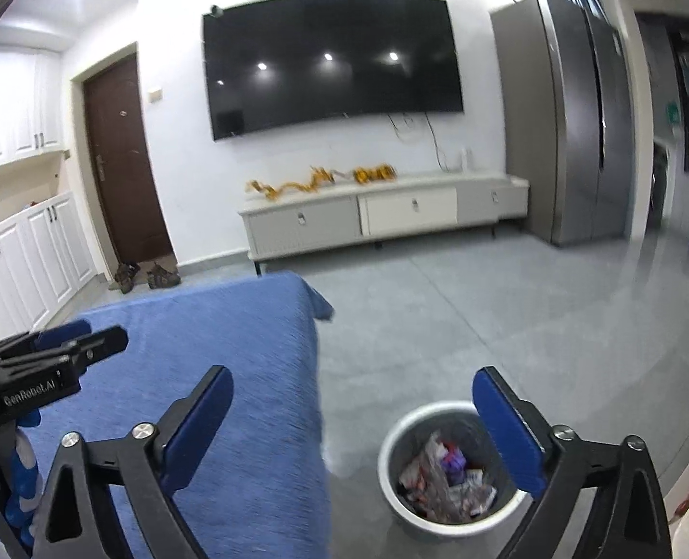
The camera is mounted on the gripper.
The large dark TV at (333, 61) and the trash bin at (448, 468) are one hundred eighty-seven centimetres apart.
The trash bin at (448, 468) lies at roughly forty-five centimetres from the camera.
Relative to the camera, the large dark TV at (333, 61) sits at a depth of one hundred thirty-seven centimetres.
Looking at the spot at pixel (561, 194) and the spot at pixel (189, 267), the camera sits closer to the spot at pixel (561, 194).
